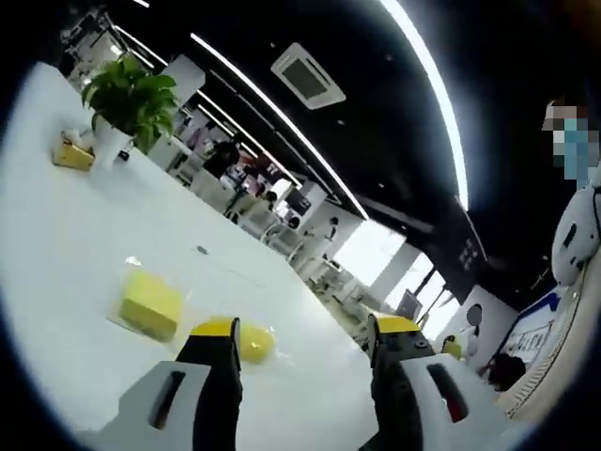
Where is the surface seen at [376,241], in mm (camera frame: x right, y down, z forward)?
(2125, 496, 5630)

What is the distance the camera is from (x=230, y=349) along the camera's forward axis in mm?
69

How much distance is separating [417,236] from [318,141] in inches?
130.91

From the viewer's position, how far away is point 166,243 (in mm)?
402

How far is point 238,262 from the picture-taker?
67.6cm

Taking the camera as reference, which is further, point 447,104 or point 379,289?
point 379,289

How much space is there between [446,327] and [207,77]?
877.2 centimetres

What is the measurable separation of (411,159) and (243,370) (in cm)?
293.6

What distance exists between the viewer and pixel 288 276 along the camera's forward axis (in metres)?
1.027

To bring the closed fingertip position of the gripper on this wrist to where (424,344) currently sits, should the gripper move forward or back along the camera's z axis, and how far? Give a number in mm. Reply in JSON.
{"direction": "back", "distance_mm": 59}

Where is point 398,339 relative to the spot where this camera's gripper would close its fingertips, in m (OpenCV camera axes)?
(0.046, 0.003, -0.050)

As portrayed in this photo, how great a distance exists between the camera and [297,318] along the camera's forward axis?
1.992ft

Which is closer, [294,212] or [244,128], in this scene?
[294,212]

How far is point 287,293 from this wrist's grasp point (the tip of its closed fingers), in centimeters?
68.9

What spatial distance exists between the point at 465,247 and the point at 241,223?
258.3 centimetres

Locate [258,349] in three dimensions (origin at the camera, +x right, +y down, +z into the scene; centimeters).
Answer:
(-7.9, 21.5, 28.9)

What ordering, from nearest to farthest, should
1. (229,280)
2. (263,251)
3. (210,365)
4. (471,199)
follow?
(210,365)
(229,280)
(263,251)
(471,199)

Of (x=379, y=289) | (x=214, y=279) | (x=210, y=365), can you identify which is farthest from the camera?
(x=379, y=289)

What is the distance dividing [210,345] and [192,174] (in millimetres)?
3165

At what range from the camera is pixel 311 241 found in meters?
3.926

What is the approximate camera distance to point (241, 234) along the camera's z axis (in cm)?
106.8

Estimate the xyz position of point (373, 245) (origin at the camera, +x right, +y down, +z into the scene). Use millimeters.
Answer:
(2025, 602, 5597)

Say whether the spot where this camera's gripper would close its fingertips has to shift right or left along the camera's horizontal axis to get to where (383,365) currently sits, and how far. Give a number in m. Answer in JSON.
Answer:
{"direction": "right", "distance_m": 0.034}

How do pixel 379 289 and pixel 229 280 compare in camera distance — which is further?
pixel 379 289

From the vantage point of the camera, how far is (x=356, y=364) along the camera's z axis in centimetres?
54.7

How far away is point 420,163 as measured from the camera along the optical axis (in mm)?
2354

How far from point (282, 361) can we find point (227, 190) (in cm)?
305.4
